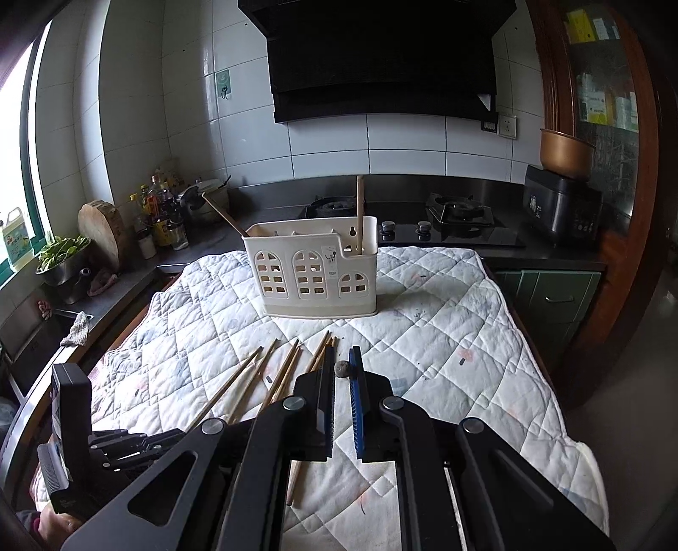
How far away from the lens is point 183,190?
922mm

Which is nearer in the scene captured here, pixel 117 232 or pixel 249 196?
pixel 117 232

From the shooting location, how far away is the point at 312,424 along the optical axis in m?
0.07

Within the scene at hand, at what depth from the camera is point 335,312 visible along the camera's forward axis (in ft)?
1.36

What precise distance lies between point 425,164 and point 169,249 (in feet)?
3.60

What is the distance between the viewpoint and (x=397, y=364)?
32.6cm

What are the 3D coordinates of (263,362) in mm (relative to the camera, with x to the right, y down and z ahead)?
(-104, 103, 346)

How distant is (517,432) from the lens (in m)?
0.21

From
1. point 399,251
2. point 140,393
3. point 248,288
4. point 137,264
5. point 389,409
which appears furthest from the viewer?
point 137,264

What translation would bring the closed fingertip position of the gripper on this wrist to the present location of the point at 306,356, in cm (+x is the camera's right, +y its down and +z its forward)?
(-4.4, 5.7, 22.3)

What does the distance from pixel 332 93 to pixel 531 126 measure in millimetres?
905

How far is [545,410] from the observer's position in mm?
218

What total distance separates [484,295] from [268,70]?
1.16m

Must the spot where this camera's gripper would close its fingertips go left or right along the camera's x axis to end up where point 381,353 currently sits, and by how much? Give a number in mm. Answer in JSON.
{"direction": "right", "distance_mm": 58}

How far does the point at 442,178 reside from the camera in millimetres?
973

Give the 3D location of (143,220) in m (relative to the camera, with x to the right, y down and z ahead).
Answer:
(-0.800, -0.280, 0.825)

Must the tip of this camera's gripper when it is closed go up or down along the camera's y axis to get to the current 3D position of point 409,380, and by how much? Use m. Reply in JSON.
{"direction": "down", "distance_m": 0.077}

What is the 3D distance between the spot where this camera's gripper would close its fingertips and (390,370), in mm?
213

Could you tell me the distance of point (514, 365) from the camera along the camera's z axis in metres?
0.29

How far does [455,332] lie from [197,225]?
3.449 feet

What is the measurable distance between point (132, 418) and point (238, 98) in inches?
47.77

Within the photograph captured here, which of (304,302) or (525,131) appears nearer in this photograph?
(304,302)

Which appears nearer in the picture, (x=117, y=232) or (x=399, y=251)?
(x=399, y=251)

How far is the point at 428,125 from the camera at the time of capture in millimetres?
876

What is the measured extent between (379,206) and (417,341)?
760mm

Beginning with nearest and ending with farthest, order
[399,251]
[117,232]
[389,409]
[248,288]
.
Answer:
[389,409]
[248,288]
[399,251]
[117,232]

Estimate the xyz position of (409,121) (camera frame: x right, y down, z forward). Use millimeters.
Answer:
(293, -684, 880)
